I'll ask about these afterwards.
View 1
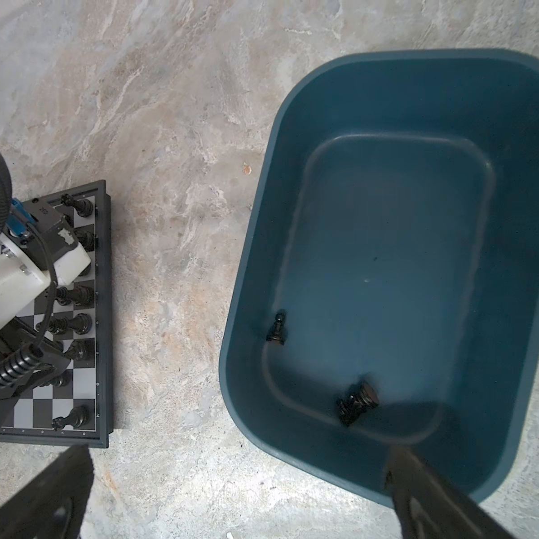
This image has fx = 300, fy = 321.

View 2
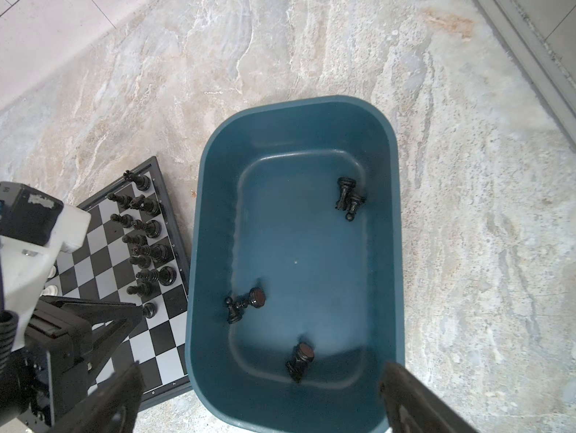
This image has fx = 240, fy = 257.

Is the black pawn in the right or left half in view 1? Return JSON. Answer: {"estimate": "left"}
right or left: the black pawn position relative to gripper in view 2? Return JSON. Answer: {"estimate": "left"}
